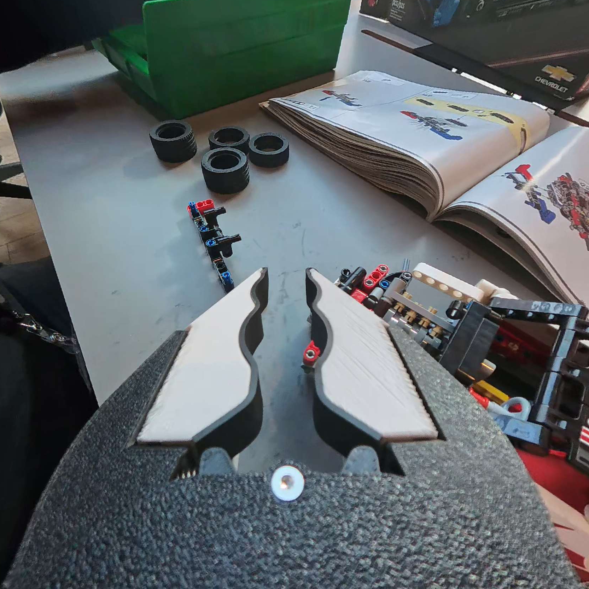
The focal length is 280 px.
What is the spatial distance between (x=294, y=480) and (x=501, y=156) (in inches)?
13.22

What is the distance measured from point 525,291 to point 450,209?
84 millimetres

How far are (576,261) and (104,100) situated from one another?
0.53 metres

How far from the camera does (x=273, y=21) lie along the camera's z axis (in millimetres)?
334

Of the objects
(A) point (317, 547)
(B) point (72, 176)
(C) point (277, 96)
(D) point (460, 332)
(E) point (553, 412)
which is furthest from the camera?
(C) point (277, 96)

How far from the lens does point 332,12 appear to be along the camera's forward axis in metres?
0.37

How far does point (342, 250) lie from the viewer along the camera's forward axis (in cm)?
23.7

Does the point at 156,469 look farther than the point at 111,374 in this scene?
No

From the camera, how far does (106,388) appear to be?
0.551ft

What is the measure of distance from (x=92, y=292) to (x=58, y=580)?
0.21 metres

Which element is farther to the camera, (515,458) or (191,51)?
(191,51)

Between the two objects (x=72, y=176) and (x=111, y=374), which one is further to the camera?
(x=72, y=176)

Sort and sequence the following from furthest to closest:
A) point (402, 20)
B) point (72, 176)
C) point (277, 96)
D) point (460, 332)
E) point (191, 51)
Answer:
point (402, 20)
point (277, 96)
point (191, 51)
point (72, 176)
point (460, 332)

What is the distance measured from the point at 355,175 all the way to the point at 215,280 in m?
0.18

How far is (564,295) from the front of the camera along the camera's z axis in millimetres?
204

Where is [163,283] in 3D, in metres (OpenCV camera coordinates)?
(-0.100, -0.008, 0.213)

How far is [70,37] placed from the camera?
0.32m

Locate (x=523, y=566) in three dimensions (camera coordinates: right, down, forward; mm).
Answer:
(34, 41, 42)

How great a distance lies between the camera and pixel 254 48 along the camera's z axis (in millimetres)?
342

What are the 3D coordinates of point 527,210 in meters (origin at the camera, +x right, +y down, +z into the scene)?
(0.175, -0.063, 0.220)

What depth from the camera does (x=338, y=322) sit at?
9.9 centimetres

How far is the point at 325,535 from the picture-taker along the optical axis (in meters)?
0.04

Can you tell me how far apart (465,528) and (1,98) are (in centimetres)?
58.9
